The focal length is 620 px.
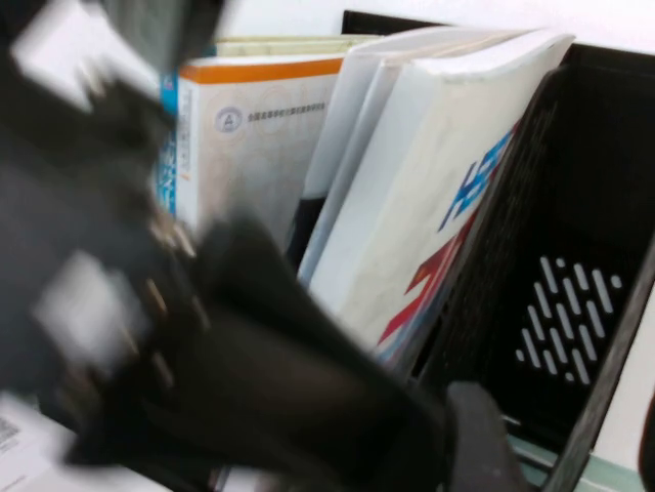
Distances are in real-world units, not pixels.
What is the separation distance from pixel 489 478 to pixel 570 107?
0.334 metres

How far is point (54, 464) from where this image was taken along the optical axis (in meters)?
0.278

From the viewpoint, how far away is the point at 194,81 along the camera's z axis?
253 mm

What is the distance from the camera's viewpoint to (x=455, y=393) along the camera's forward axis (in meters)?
0.106

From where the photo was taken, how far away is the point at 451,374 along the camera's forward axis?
36.6cm

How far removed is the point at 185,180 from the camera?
274 mm

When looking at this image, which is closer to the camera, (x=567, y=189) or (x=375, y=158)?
(x=375, y=158)

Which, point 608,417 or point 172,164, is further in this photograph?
point 608,417

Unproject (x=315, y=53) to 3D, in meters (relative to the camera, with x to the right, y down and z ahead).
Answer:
(-0.002, -0.106, 0.330)

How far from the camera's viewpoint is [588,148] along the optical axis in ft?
1.204

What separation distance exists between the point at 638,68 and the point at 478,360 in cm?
19.8

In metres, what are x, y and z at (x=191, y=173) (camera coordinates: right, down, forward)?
(-0.056, -0.035, 0.270)

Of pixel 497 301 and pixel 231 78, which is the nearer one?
pixel 231 78

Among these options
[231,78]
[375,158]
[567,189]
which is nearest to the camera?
[375,158]

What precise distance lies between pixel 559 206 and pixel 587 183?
0.90 inches

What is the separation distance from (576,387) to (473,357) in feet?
0.297

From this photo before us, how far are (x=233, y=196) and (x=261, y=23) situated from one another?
0.258m

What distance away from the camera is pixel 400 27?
1.390 ft

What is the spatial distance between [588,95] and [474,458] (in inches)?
12.91

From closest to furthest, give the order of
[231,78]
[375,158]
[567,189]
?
[375,158] < [231,78] < [567,189]

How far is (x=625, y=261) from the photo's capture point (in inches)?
15.00

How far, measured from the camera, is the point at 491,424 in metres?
0.094

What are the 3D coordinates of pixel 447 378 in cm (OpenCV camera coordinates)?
(7.5, 7.4, 36.2)
